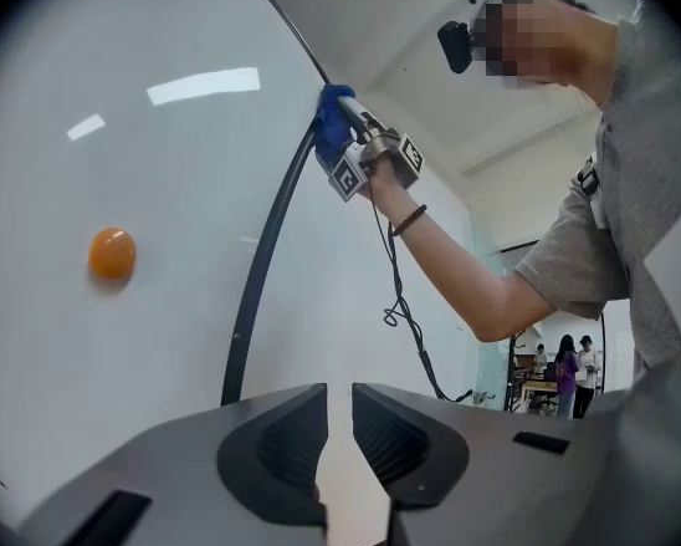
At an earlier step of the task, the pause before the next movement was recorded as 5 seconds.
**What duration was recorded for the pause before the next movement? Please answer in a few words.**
5 seconds

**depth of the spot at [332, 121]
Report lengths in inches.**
11.0

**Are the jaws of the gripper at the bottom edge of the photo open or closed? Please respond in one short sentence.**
The gripper is open, with a visible gap between its jaws.

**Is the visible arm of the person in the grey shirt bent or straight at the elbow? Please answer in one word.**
Bent

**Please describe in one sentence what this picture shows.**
A person in a grey shirt holds a device with black-and-white square markers and a blue item beside a white surface bearing a rounded orange object, while other people are visible in the background.

